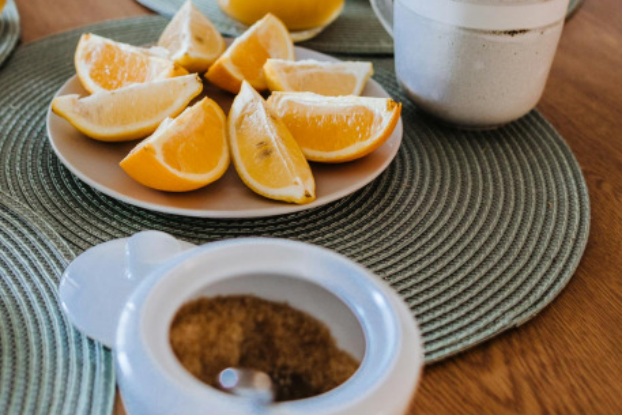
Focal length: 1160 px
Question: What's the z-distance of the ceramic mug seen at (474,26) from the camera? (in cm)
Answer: Roughly 63.6cm.

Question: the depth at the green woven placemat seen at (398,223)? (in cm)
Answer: Roughly 59.1cm.

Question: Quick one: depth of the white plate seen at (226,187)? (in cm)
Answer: Roughly 59.8cm.

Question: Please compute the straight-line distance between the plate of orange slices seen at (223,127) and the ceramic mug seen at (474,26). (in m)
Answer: Roughly 0.148m.

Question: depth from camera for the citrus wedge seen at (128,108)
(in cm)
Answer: Roughly 62.8cm.

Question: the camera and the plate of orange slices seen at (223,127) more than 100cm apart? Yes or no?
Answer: No.

